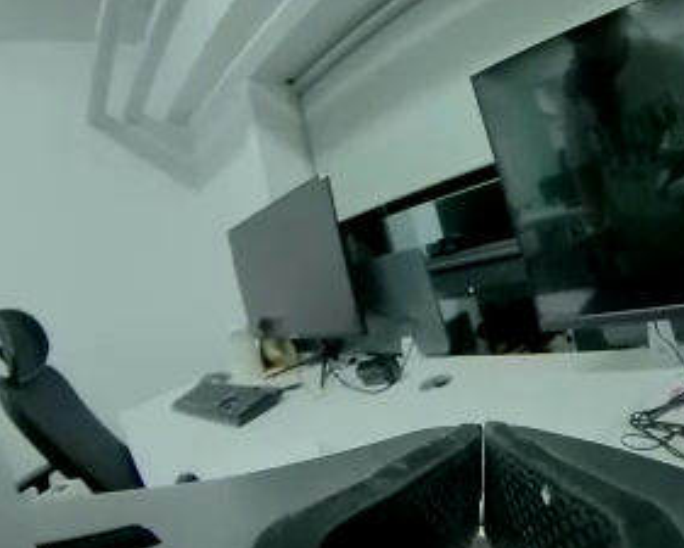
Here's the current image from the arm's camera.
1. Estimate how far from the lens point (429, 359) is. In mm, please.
792 mm.
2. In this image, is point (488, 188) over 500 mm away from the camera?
Yep.
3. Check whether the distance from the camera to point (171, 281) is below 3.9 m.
Yep.
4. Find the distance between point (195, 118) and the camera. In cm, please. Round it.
179 cm.
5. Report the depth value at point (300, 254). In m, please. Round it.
0.91 m.
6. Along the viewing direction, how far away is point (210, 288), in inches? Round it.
74 in.
